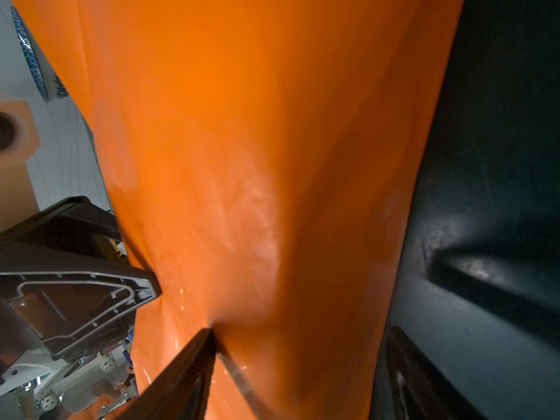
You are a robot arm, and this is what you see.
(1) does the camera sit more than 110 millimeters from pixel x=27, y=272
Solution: yes
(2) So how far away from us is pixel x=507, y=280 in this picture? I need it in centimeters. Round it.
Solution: 8 centimeters
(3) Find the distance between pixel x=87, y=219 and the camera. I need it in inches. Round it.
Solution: 8 inches
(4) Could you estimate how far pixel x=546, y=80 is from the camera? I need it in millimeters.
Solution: 63 millimeters
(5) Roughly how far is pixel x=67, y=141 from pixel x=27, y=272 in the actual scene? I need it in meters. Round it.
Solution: 0.58 meters
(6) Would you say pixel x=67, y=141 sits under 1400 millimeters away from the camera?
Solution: yes
